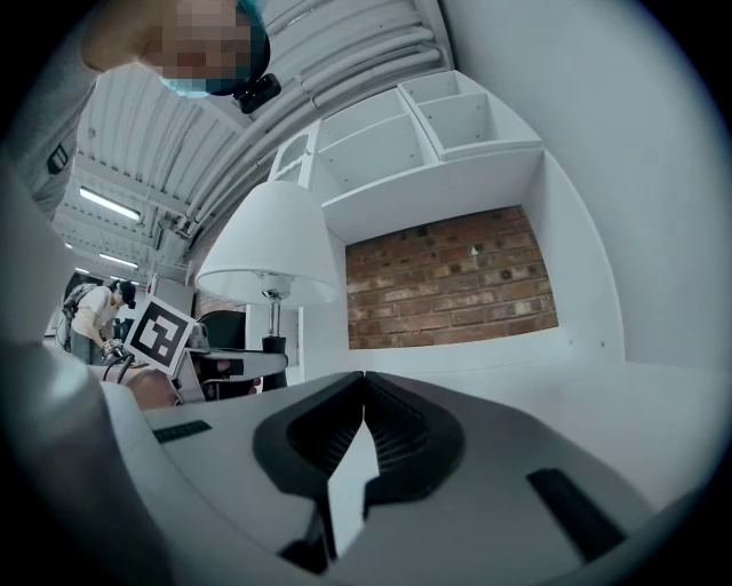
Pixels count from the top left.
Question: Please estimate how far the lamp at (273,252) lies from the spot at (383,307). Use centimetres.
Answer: roughly 53.7 cm

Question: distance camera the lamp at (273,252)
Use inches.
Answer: Maybe 6.2 in.

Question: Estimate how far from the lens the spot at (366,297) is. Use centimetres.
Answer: It's about 70.0 cm away.

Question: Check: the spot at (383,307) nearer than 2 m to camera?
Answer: Yes

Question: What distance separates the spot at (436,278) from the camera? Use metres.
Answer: Approximately 0.597 m.

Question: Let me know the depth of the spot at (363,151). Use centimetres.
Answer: It's 58.4 cm away.

